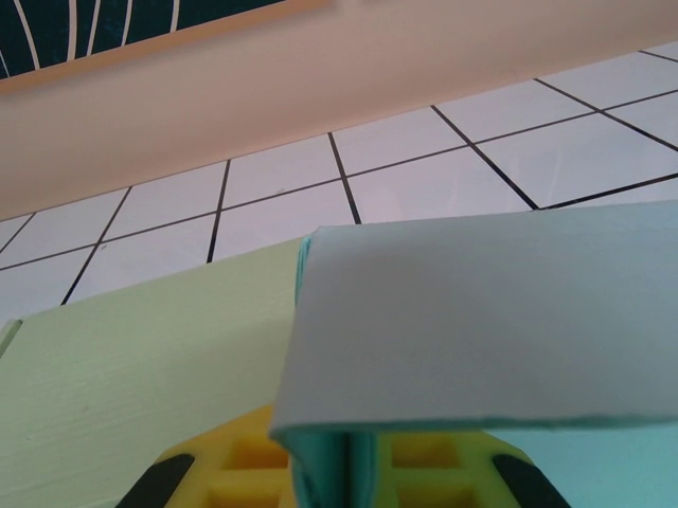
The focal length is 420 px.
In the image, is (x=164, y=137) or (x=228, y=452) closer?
(x=228, y=452)

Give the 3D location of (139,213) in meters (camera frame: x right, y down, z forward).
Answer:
(-0.168, -0.037, 0.354)

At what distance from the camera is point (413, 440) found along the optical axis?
69mm

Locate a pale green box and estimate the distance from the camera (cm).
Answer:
(127, 360), 15.7 cm

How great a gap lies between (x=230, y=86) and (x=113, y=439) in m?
0.349

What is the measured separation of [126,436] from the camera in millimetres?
131

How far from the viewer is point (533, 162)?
0.278m

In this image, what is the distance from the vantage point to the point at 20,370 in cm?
16.5

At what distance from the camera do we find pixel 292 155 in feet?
1.235

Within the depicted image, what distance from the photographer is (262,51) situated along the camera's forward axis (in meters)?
0.386

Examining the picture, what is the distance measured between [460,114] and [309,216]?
17.6 centimetres

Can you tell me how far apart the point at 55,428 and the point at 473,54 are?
43.4 centimetres

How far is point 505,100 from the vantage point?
0.368m

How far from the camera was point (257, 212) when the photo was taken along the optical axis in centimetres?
30.8

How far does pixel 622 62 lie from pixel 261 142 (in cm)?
34.3

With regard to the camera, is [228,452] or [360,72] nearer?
[228,452]

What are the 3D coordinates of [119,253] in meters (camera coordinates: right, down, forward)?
(-0.161, -0.002, 0.308)

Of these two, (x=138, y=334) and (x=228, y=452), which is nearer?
(x=228, y=452)
